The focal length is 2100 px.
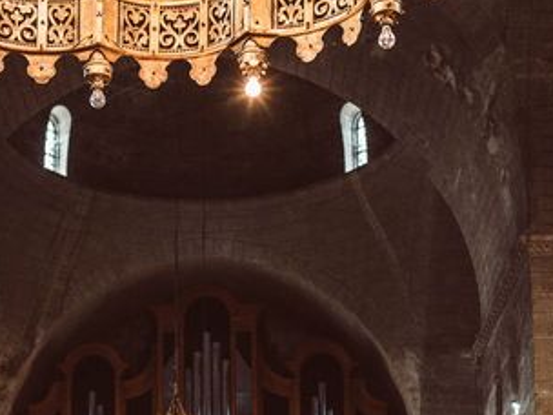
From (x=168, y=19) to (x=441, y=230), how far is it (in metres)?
17.5

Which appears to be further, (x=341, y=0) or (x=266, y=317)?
(x=266, y=317)

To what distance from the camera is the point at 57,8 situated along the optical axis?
1059cm

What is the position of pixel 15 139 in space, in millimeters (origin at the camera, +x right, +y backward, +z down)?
(-3557, -28490, -931)

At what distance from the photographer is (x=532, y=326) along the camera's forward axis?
1989 centimetres

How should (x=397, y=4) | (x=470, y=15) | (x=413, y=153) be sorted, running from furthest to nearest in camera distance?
(x=413, y=153) > (x=470, y=15) > (x=397, y=4)

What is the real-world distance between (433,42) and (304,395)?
1004 centimetres

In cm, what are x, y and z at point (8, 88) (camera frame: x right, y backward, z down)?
(-299, -2327, -133)

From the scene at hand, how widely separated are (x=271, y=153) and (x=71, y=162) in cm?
290

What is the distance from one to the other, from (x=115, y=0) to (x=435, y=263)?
18022mm

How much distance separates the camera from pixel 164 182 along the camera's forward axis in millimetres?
30149

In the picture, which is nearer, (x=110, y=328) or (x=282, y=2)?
(x=282, y=2)

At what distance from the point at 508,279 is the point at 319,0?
35.6ft

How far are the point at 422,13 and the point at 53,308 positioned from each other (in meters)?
9.77

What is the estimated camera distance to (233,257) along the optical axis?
29815 millimetres

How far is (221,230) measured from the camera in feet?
97.7

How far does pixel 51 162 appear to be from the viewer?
97.7 ft

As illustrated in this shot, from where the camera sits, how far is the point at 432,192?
2771cm

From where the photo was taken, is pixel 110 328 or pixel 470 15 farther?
pixel 110 328

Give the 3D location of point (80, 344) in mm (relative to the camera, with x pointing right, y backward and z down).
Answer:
(-2825, -30238, 1986)

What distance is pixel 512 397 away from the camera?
21368 mm

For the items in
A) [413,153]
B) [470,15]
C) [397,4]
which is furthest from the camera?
[413,153]

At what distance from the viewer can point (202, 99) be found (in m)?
29.8
